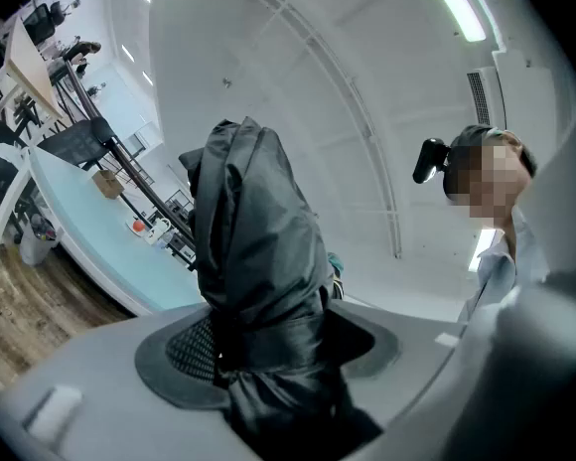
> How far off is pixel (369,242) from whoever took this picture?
The depth is 3657 mm.
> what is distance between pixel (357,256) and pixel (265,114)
approx 4070 mm
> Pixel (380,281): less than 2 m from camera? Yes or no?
no
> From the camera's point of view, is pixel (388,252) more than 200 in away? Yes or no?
no
